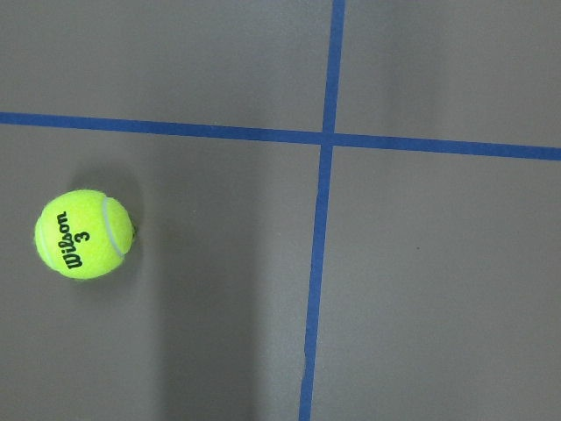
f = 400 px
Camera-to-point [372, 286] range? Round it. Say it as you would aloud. thirty-four centimetres
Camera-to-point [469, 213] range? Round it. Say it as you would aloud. thirty-three centimetres
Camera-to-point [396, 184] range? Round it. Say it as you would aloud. thirty-three centimetres
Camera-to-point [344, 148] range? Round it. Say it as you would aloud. thirty-three centimetres
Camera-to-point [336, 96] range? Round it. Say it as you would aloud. thirty-three centimetres
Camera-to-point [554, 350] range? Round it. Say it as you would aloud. thirty-three centimetres
